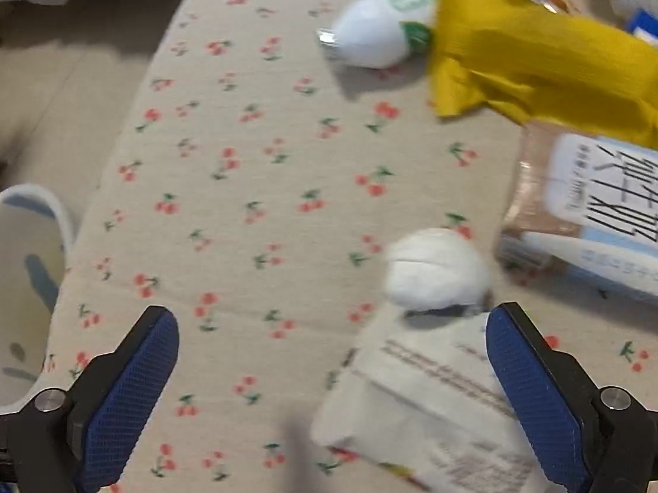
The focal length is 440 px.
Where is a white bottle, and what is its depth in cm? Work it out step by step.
Position in the image: (374, 36)
Edges: (323, 51), (435, 11)
Apparent span = √((435 − 323)² + (51 − 11)²) = 119 px
True span ≈ 5.8 cm
Depth = focal length × true span / apparent span = 440 × 5.8 / 119 = 21.4 cm
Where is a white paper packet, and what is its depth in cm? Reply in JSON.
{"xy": [427, 414], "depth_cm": 14.0}
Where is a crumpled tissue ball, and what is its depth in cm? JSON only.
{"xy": [433, 272], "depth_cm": 14.5}
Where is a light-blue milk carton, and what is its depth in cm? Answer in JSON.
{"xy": [657, 237], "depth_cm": 12.5}
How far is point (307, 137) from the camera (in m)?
0.22
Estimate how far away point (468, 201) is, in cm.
18.6
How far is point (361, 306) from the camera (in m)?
0.18
